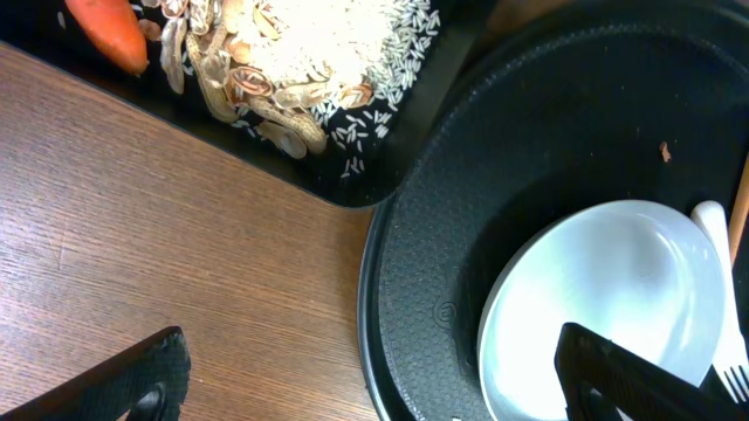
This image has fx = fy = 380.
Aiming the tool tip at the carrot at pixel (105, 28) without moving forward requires twelve centimetres to the left and seven centimetres up.
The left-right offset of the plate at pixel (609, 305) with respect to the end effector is seventeen centimetres to the right.
